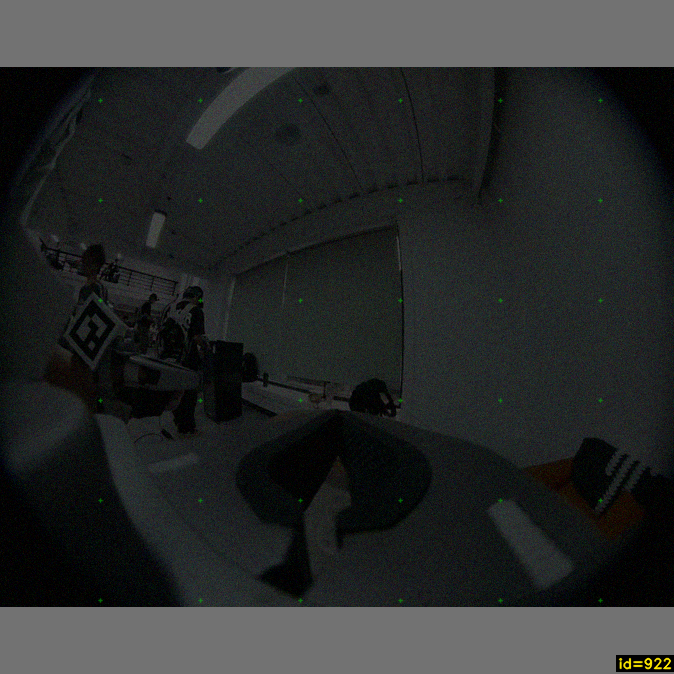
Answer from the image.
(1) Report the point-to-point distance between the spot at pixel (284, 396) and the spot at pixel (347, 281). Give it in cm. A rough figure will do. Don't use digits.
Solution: One hundred sixty-six centimetres.
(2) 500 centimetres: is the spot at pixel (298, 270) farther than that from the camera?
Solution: Nope.
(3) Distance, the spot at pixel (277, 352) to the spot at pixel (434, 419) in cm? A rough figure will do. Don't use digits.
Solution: Two hundred thirteen centimetres.
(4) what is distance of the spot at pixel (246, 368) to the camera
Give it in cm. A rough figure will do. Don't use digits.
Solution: Two hundred thirty-five centimetres.
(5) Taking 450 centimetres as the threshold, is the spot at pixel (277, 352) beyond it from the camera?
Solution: Nope.
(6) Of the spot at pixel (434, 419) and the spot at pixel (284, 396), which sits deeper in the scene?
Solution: The spot at pixel (284, 396).
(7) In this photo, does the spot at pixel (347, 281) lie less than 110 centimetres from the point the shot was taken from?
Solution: Nope.
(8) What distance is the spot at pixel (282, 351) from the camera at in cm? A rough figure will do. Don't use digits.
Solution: Two hundred twenty-four centimetres.
